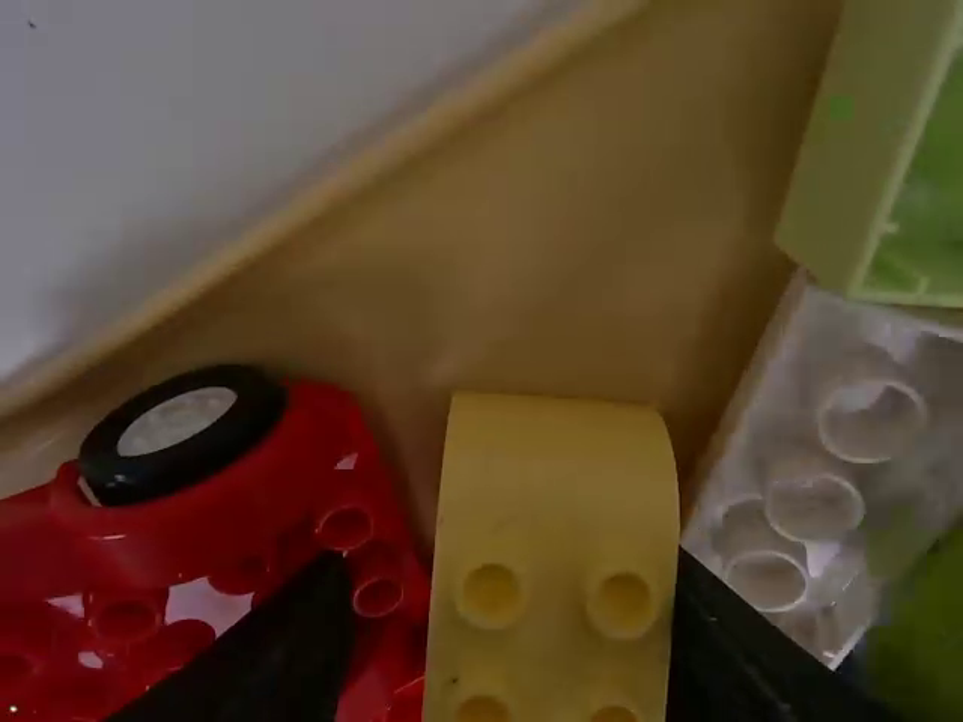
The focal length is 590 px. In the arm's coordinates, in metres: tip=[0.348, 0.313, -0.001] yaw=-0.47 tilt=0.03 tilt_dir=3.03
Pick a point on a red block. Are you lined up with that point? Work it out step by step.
Red block: at (286, 482)
Going straight down, the gripper lands at: (497, 579)
Gap right in the image ≈ -0.028 m
Gap up in the image ≈ 0.026 m
Image right, in the arm's axes = (cos(yaw), sin(yaw)) = (cos(-0.47), sin(-0.47)) = (0.892, -0.453)
Image up, in the arm's axes = (-sin(yaw), cos(yaw)) = (0.453, 0.892)
Move = gap right × image right + gap up × image up = -0.028 × (0.892, -0.453) + 0.026 × (0.453, 0.892) = (-0.013, 0.036) m
New position = tip + move = (0.348, 0.313) + (-0.013, 0.036) = (0.335, 0.349) m
Distance to move = √((-0.013)² + 0.036²) = 0.038 m
Lined up (within 0.02 m)? 0.038 ≥ 0.02, so no
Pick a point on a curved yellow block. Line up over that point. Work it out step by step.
Curved yellow block: at (555, 468)
Going straight down, the gripper lands at: (497, 579)
Gap right in the image ≈ 0.008 m
Gap up in the image ≈ 0.026 m
Image right, in the arm's axes = (cos(yaw), sin(yaw)) = (cos(-0.47), sin(-0.47)) = (0.892, -0.453)
Image up, in the arm's axes = (-sin(yaw), cos(yaw)) = (0.453, 0.892)
Move = gap right × image right + gap up × image up = 0.008 × (0.892, -0.453) + 0.026 × (0.453, 0.892) = (0.019, 0.020) m
New position = tip + move = (0.348, 0.313) + (0.019, 0.020) = (0.367, 0.333) m
Distance to move = √(0.019² + 0.020²) = 0.028 m
Already lined up (within 0.02 m)? 0.028 ≥ 0.02, so no
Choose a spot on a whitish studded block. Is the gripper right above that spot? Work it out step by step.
Whitish studded block: at (814, 498)
Going straight down, the gripper lands at: (497, 579)
Gap right in the image ≈ 0.051 m
Gap up in the image ≈ 0.012 m
Image right, in the arm's axes = (cos(yaw), sin(yaw)) = (cos(-0.47), sin(-0.47)) = (0.892, -0.453)
Image up, in the arm's axes = (-sin(yaw), cos(yaw)) = (0.453, 0.892)
Move = gap right × image right + gap up × image up = 0.051 × (0.892, -0.453) + 0.012 × (0.453, 0.892) = (0.051, -0.012) m
New position = tip + move = (0.348, 0.313) + (0.051, -0.012) = (0.399, 0.301) m
Distance to move = √(0.051² + (-0.012)²) = 0.052 m
Lined up (within 0.02 m)? 0.052 ≥ 0.02, so no
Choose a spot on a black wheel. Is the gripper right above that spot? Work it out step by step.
Black wheel: at (181, 433)
Going straight down, the gripper lands at: (497, 579)
Gap right in the image ≈ -0.041 m
Gap up in the image ≈ 0.032 m
Image right, in the arm's axes = (cos(yaw), sin(yaw)) = (cos(-0.47), sin(-0.47)) = (0.892, -0.453)
Image up, in the arm's axes = (-sin(yaw), cos(yaw)) = (0.453, 0.892)
Move = gap right × image right + gap up × image up = -0.041 × (0.892, -0.453) + 0.032 × (0.453, 0.892) = (-0.022, 0.047) m
New position = tip + move = (0.348, 0.313) + (-0.022, 0.047) = (0.326, 0.360) m
Distance to move = √((-0.022)² + 0.047²) = 0.052 m
Lined up (within 0.02 m)? 0.052 ≥ 0.02, so no
